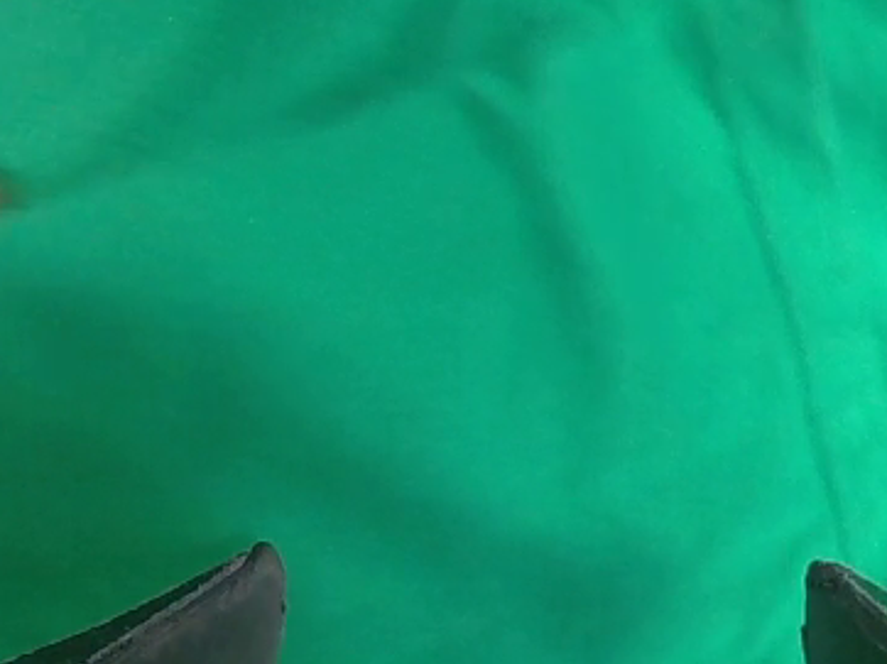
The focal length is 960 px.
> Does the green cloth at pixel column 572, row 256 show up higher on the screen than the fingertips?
Yes.
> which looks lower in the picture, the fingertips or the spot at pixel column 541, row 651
The spot at pixel column 541, row 651.
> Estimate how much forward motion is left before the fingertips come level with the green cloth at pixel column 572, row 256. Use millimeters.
62 millimeters.
